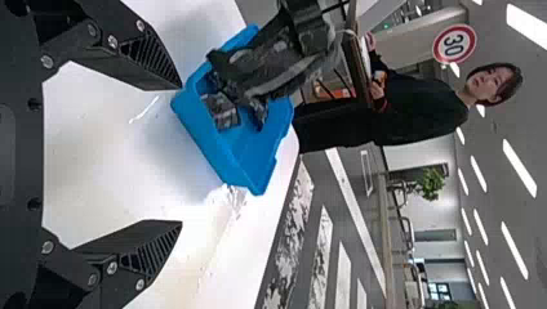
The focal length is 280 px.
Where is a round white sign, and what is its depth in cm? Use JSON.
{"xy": [456, 43], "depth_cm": 309.5}
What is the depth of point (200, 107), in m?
0.402
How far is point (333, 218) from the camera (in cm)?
368.9
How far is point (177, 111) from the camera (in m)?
0.438
